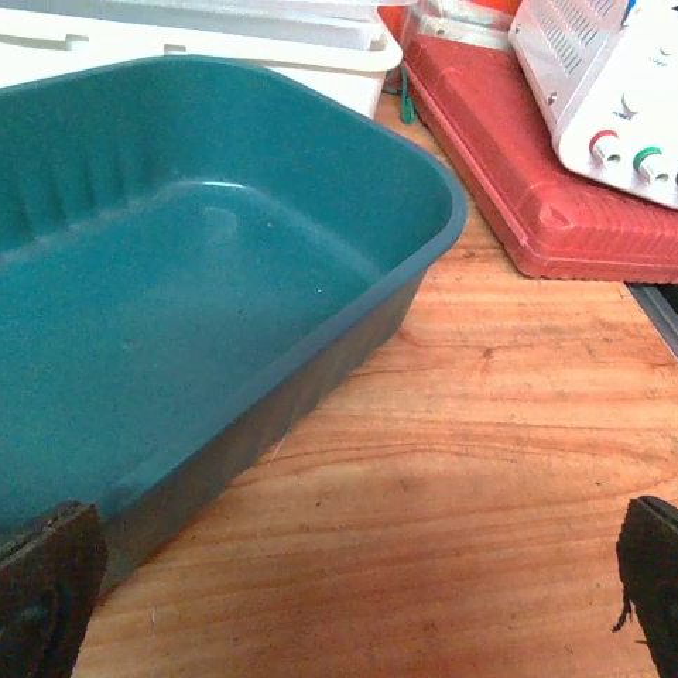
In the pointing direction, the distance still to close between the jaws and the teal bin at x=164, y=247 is 169mm.
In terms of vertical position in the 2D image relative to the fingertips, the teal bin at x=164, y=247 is further up.
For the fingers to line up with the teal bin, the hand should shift 91mm left.
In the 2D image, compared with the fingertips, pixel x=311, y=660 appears lower.
